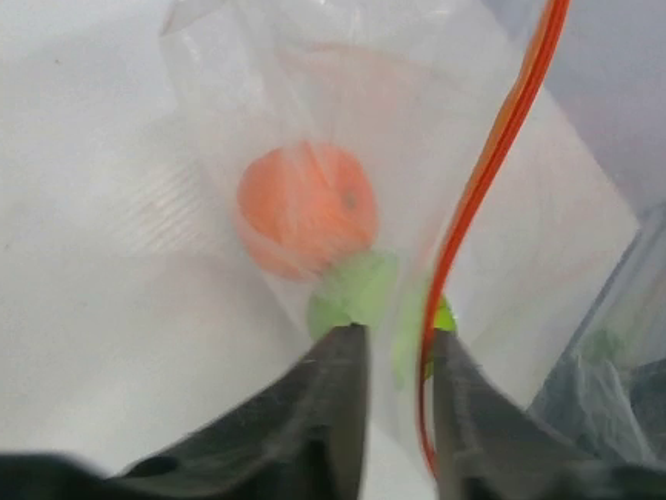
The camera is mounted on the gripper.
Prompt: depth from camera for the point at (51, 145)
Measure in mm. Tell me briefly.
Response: The estimated depth of the point at (51, 145) from the camera is 388 mm.

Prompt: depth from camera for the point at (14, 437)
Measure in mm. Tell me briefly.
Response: The estimated depth of the point at (14, 437) from the camera is 333 mm.

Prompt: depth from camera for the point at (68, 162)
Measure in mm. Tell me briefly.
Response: The estimated depth of the point at (68, 162) from the camera is 390 mm.

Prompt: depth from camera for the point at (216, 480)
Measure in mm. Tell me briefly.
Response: The estimated depth of the point at (216, 480) from the camera is 68 mm.

